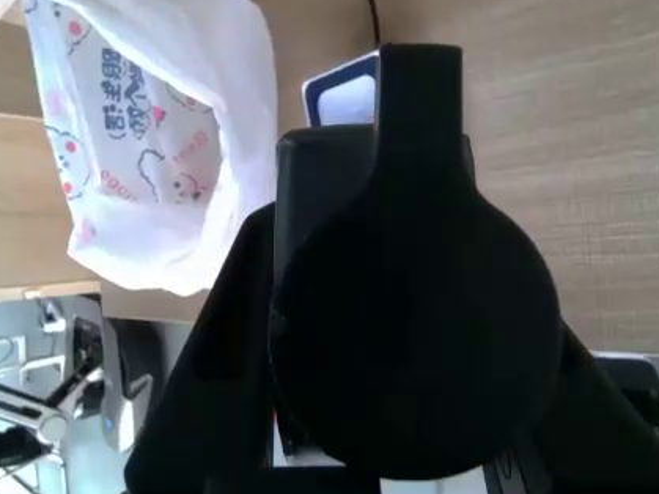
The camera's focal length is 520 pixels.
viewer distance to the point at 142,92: 0.591 metres
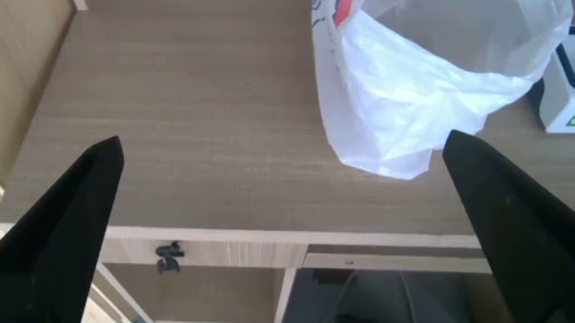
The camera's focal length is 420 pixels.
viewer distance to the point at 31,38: 0.457 metres
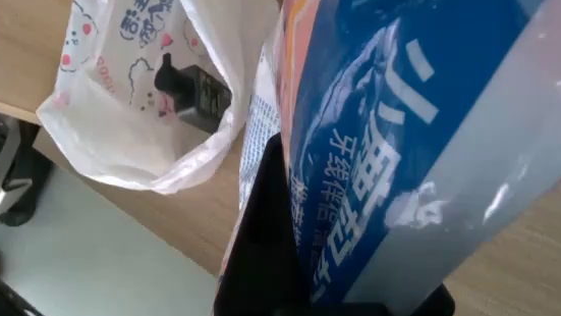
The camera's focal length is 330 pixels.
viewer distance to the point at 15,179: 1.729 metres
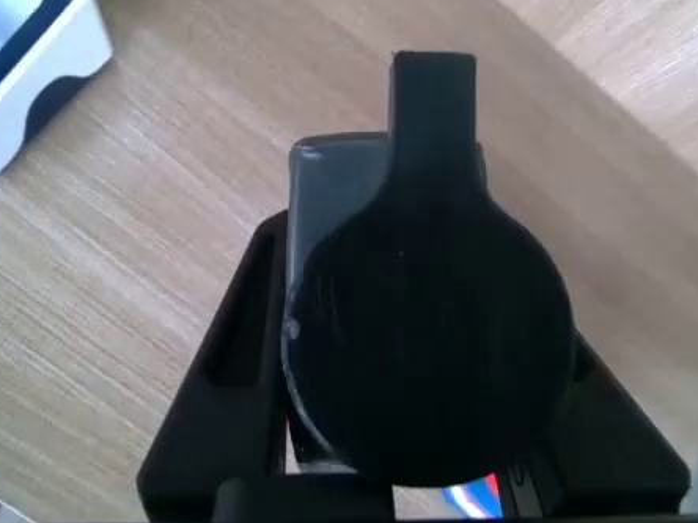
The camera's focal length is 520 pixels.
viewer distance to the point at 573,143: 0.403 metres
